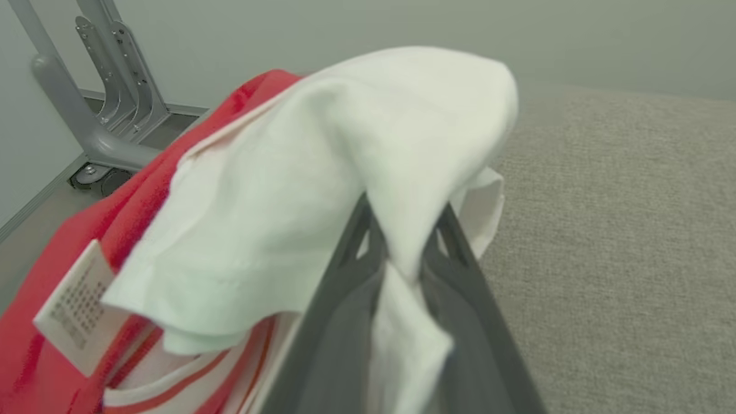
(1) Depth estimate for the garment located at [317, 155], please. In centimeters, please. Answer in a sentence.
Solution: The distance between the lens and the garment located at [317, 155] is 9.8 centimeters.
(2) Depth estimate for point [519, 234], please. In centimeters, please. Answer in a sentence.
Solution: The distance between the lens and point [519, 234] is 20.5 centimeters.
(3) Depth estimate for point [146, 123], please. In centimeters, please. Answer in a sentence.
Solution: The distance between the lens and point [146, 123] is 83.4 centimeters.
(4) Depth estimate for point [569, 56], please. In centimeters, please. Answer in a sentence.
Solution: The distance between the lens and point [569, 56] is 55.4 centimeters.
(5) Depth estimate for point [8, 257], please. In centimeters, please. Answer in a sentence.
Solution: The distance between the lens and point [8, 257] is 68.8 centimeters.
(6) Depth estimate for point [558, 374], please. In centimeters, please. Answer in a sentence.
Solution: The distance between the lens and point [558, 374] is 16.1 centimeters.
